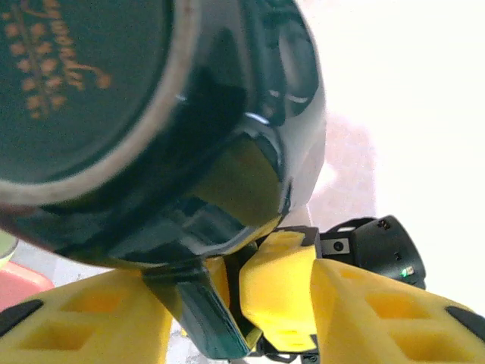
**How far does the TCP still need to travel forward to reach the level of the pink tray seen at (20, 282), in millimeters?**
Roughly 174 mm ahead of the tips.

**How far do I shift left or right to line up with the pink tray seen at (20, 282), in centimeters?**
From here, 26.9 cm left.

